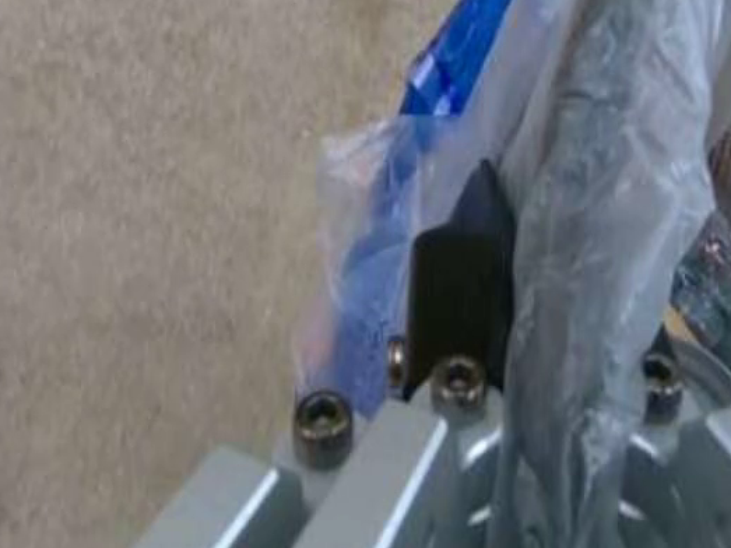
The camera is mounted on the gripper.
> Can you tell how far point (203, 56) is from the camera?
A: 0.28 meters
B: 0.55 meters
B
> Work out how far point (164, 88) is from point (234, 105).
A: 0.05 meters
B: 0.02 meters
A
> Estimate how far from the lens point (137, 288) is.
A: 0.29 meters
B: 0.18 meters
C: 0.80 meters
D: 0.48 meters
D
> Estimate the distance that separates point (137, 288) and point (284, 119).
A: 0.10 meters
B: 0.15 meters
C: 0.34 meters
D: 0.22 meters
B
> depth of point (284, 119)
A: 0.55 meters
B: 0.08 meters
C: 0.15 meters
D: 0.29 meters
A
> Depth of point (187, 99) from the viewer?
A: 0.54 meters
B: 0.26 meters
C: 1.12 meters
A
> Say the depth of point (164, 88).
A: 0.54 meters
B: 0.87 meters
A
